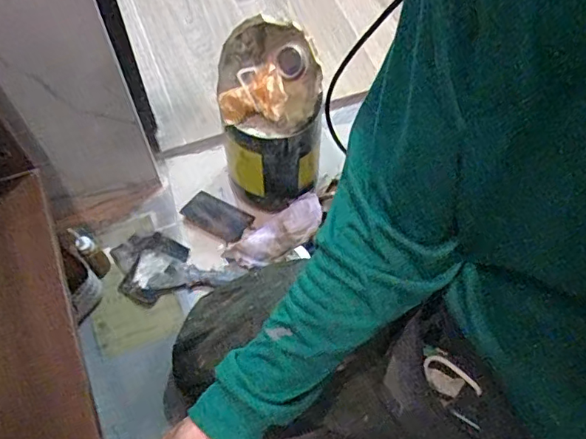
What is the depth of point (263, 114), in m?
0.711
